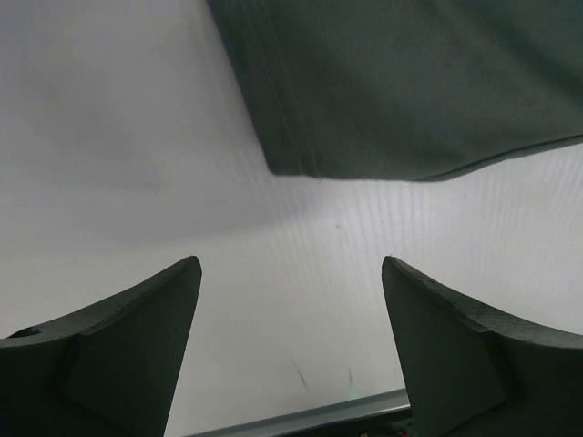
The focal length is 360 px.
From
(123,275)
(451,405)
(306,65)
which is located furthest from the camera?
(123,275)

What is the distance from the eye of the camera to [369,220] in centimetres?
19.8

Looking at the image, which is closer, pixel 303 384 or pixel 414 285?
pixel 414 285

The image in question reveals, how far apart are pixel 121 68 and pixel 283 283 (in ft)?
0.474

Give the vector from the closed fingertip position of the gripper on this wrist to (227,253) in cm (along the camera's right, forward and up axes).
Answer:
(-3.5, 5.3, 0.1)

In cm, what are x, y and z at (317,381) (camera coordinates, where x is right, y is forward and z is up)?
(2.2, 31.4, -13.8)

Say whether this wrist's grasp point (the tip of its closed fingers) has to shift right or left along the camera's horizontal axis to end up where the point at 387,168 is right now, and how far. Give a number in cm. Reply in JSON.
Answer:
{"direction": "right", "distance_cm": 4.8}

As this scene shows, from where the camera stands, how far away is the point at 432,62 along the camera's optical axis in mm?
144

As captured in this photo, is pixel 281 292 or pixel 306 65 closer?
pixel 306 65

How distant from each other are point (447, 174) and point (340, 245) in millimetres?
69

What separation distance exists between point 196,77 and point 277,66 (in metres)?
0.032

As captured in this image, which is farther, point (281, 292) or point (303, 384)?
point (303, 384)

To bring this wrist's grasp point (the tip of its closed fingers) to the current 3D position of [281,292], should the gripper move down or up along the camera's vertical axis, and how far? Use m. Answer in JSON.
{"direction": "down", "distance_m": 0.027}

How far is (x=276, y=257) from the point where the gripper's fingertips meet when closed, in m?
0.060

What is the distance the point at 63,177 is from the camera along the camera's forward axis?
0.528 feet

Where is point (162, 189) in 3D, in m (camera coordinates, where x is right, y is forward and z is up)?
(-0.062, 0.171, 0.016)

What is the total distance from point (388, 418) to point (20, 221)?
1.245 feet

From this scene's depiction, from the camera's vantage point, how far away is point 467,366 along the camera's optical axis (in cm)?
7.7

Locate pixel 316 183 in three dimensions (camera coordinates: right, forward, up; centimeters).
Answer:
(1.2, 17.8, 2.0)

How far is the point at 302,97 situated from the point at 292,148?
2.3 centimetres

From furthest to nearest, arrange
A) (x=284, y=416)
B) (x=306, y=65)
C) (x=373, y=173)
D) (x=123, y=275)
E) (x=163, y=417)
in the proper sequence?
(x=284, y=416), (x=123, y=275), (x=373, y=173), (x=306, y=65), (x=163, y=417)

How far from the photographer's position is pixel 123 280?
20.8 cm

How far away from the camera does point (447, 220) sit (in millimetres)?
204

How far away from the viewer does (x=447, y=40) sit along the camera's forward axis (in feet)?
0.455

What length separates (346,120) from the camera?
0.155 m

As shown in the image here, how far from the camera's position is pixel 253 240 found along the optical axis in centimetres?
19.9

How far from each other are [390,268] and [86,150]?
5.41 inches
